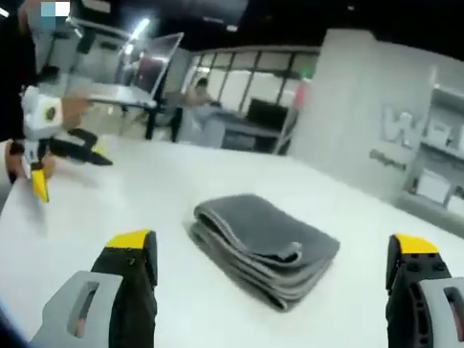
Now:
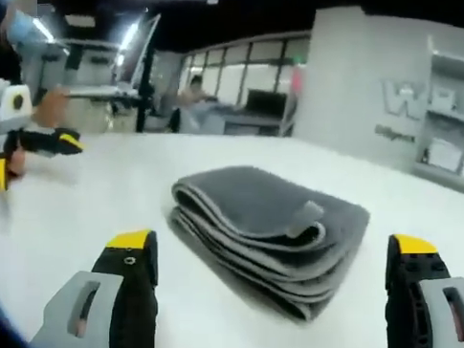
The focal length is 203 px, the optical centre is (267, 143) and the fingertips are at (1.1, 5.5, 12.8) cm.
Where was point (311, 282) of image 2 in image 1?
[289, 286]
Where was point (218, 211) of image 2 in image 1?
[231, 232]
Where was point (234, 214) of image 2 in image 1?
[243, 235]
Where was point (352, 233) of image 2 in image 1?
[323, 257]
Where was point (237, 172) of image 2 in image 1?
[248, 201]
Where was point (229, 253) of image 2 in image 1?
[237, 262]
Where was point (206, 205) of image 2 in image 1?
[222, 226]
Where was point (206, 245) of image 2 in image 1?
[220, 255]
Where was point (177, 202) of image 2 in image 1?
[198, 220]
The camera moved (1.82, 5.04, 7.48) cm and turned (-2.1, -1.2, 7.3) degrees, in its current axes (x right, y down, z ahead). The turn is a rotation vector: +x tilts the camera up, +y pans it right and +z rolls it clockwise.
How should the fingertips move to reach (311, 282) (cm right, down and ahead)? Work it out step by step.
Same point in image 1: (289, 286)
Lens distortion: too large to triangulate
Depth by eye ~ 12.3 cm
Right of the camera ~ 3.2 cm
Down from the camera ~ 10.4 cm
From the fingertips = (right, down, depth) - fingertips = (3.2, 10.4, 12.3) - (1.1, 5.5, 12.8) = (2.1, 4.9, -0.5) cm
Would closing now pinch that exact spot? no
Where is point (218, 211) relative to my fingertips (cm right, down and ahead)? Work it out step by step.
Same point in image 1: (231, 232)
Lens distortion: small
Corrected for the turn = (231, 232) rotated by (2.1, 1.2, -7.3) degrees = (247, 227)
Disparity in x = 247 - 218 = 29 px
Pixels from centre = 247 - 267 = -20 px
Depth = (focal length * move right - pixels from centre * move ahead) / disparity = (203 * 1.82 - (-20) * 7.48) / 29 = (369.46 - (-149.6)) / 29 = 519.06 / 29 = 17.9 cm
Right of the camera ~ -4.6 cm
Down from the camera ~ 6.4 cm
From the fingertips = (right, down, depth) - fingertips = (-4.6, 6.4, 17.9) - (1.1, 5.5, 12.8) = (-5.7, 0.9, 5.1) cm
Would closing now pinch that exact spot? no
